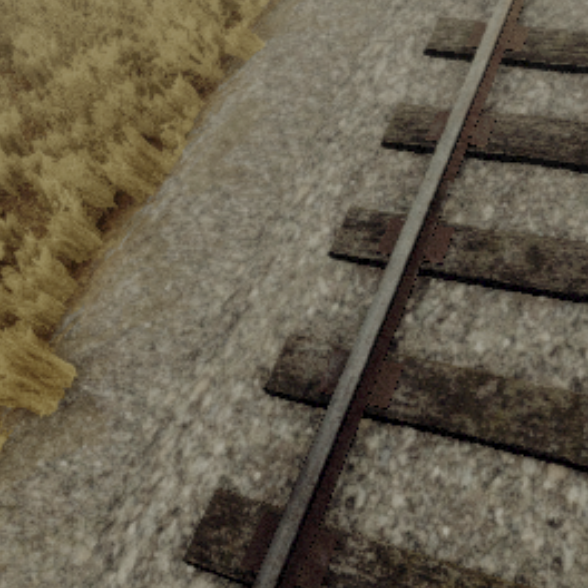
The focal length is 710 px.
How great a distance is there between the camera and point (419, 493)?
329 centimetres

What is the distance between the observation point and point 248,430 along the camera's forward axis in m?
3.68

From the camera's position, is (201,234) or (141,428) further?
(201,234)

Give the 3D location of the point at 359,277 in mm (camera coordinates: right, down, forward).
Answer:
(388, -69, 4230)

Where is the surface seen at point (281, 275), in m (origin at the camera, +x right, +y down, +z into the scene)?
(-0.07, -0.08, 4.37)

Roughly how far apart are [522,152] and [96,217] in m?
3.27

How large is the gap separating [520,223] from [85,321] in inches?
109

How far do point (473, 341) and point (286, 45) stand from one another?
3375 millimetres

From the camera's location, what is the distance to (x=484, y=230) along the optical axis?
4.22 m

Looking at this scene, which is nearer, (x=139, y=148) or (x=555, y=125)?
(x=555, y=125)

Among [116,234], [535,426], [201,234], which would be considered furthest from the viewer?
[116,234]

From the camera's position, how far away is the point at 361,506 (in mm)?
3299

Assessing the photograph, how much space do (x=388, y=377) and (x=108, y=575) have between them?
172 cm

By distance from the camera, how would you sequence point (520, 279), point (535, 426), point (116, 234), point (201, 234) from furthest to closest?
point (116, 234)
point (201, 234)
point (520, 279)
point (535, 426)

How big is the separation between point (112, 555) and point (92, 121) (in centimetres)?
446

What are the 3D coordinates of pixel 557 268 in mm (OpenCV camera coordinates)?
(1452, -116, 3948)

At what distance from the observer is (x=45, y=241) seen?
5537 mm

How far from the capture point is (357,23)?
6147 millimetres

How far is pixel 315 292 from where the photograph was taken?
13.8ft

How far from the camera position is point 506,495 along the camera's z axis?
3200 millimetres

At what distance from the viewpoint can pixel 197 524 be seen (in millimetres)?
3381

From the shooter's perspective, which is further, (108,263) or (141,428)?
(108,263)

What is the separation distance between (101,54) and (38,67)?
97cm
